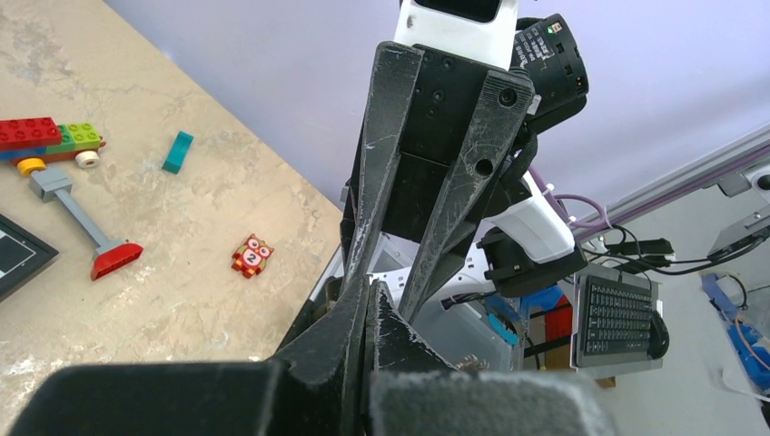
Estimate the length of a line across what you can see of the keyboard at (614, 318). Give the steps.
Physical span ≈ 13.0 cm
Edges: (613, 354), (617, 281)
Span in the image = √((617 − 613)² + (354 − 281)²) = 73 px
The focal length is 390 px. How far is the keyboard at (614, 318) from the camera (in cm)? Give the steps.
Depth = focal length × physical span / span in the image = 390 × 13.0 / 73 = 69.5 cm
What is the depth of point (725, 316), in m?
2.426
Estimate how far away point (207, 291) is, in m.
0.606
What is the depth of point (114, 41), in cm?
71.1
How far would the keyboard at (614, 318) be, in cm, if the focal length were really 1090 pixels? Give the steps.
Depth = focal length × physical span / span in the image = 1090 × 13.0 / 73 = 194.1 cm
